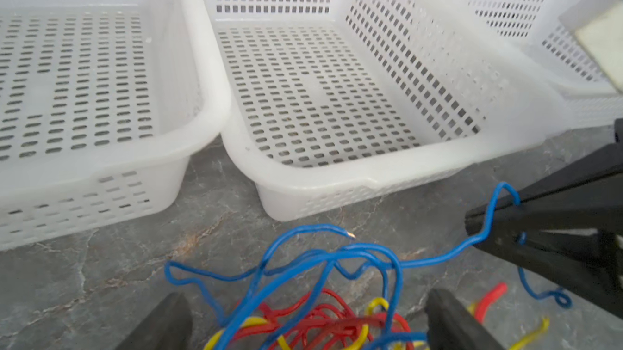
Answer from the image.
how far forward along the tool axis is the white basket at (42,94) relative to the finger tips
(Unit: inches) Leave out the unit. 7.7
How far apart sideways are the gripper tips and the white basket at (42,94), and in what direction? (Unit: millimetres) 221 left
